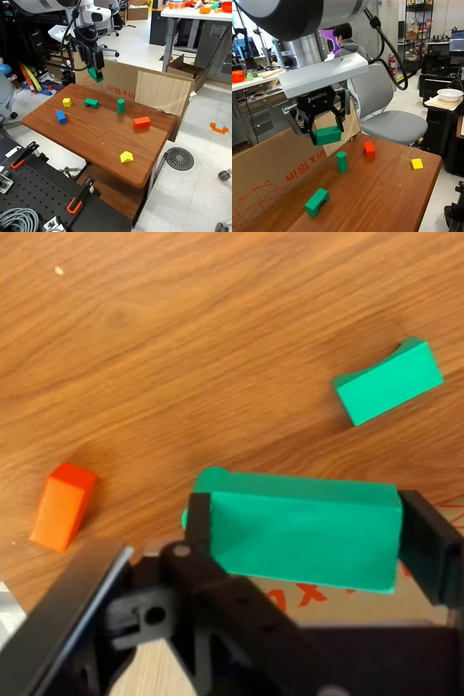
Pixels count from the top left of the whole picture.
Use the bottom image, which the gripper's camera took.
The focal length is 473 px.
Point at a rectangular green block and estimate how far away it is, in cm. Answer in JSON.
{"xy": [306, 542], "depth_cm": 16.4}
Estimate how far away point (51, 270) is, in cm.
33.4
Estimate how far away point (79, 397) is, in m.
0.368
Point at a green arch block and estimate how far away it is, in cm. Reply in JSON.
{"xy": [391, 383], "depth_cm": 31.9}
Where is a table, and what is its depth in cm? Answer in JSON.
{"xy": [138, 368], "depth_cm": 35.5}
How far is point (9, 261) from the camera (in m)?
0.333
